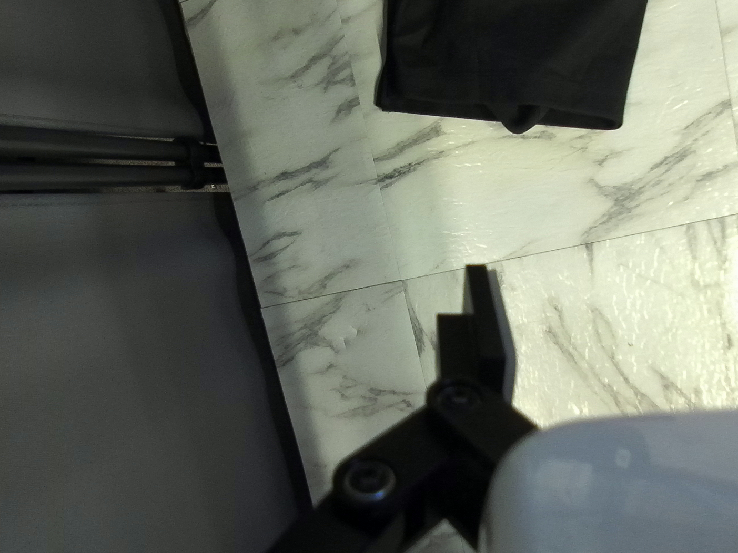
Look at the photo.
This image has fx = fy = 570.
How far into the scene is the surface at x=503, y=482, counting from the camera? ~7.1 centimetres.
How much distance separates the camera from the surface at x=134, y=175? ~50.6 centimetres.
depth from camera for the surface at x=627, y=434 ~7.1 centimetres.
